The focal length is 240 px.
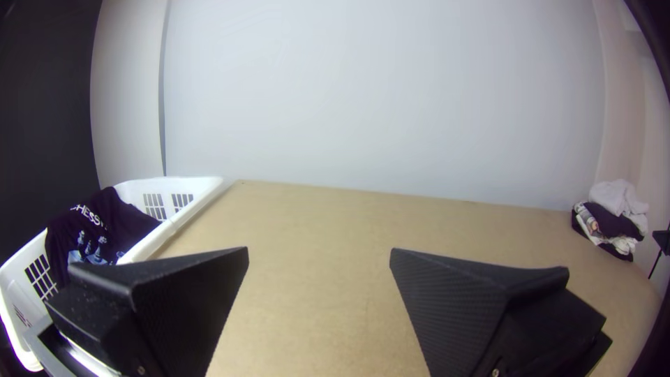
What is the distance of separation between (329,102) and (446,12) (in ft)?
1.457

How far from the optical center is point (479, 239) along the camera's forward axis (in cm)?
36.5

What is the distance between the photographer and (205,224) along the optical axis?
37.3cm

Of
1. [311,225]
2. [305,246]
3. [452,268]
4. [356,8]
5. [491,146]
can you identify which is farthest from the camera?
[491,146]

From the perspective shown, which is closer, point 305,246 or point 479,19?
point 305,246

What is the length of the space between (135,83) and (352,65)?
795 millimetres

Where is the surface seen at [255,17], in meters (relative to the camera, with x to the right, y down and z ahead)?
(-0.180, -0.502, 0.539)

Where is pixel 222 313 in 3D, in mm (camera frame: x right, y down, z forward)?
(-36, 46, 79)

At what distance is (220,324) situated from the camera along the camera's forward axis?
0.077m

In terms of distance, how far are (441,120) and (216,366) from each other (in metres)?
0.688

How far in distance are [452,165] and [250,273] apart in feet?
1.976

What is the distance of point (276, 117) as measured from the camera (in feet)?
2.100

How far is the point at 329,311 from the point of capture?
23.2 centimetres

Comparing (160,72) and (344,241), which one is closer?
(344,241)

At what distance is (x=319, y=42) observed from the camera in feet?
1.788

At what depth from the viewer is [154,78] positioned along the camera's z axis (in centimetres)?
63.9

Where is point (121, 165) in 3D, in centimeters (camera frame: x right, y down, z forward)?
(-87.4, -12.5, 80.0)

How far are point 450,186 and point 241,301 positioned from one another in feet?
2.082

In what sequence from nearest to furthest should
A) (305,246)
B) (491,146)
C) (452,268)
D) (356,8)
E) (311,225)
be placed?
1. (452,268)
2. (305,246)
3. (311,225)
4. (356,8)
5. (491,146)

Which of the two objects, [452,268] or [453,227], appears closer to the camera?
[452,268]

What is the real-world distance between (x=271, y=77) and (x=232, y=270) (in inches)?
24.59

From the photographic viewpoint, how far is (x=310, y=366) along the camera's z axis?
0.169 meters

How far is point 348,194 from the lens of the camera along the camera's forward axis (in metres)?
0.530
